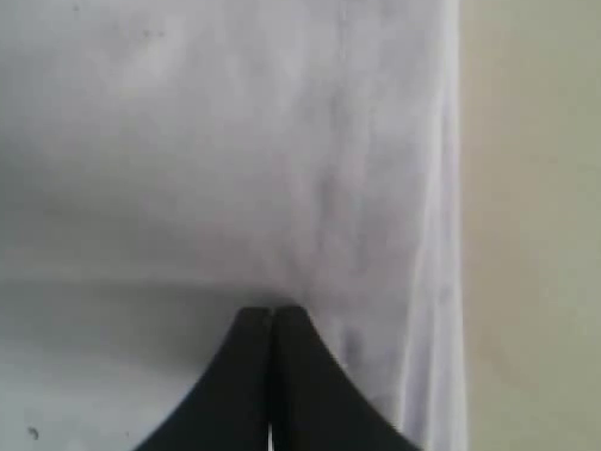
Query: If I'm looking through this camera, how far away is the shirt near (129,104) in cm? Roughly is fine. Write numbers in words.
Result: Eleven centimetres.
Query: What depth does the camera see pixel (18,227) at in cm? Roughly is fine. Write numbers in words.
Result: Twelve centimetres.
Query: How far are pixel (550,366) and the shirt near (129,104) from each other in cm? Roughly is fine. Write numbers in words.
Result: Ten centimetres.
Query: Q: distance between pixel (18,227) and pixel (485,298) in cm? Roughly is fine. Write numbers in words.
Result: Ten centimetres.
Query: Could you estimate how far pixel (49,341) is from the camera in cm? Roughly is fine. Write numbers in words.
Result: Twelve centimetres.
Query: What is the distance between the camera and pixel (550,366) in cm? Roughly is fine. Write numbers in words.
Result: Twelve centimetres.
Query: How far away does pixel (508,337) sit from the point where this was shot in cm? Roughly is fine. Write numbers in words.
Result: Twelve centimetres.
Query: Compute the depth of pixel (485,298) in camera coordinates. I need it in cm. Roughly is fine. Write numbers in words.
Result: Twelve centimetres.
